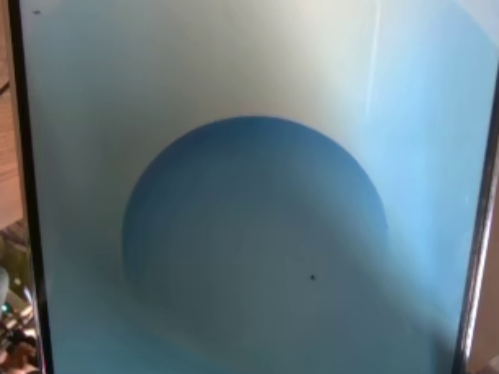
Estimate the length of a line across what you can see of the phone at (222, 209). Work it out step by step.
Actual size ~ 7.1 cm
Opposite edges: (26, 209), (490, 209)
Size in pixels = 490 - 26 = 464 px
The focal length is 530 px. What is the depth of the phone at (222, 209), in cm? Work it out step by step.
Distance = focal length * actual size / size in pixels = 530 * 7.1 / 464 = 8.1 cm
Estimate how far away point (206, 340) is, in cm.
8.6
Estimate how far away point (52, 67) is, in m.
0.074
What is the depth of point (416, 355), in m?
0.086
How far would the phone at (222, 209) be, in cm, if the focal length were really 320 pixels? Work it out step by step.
Distance = focal length * actual size / size in pixels = 320 * 7.1 / 464 = 4.9 cm
